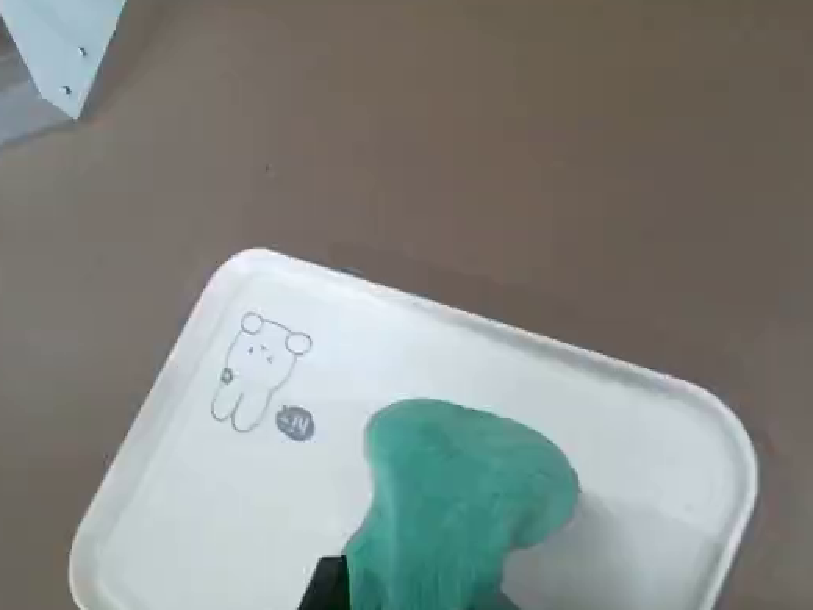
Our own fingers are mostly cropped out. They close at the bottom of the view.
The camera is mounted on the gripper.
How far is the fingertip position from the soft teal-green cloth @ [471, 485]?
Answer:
around 3.2 centimeters
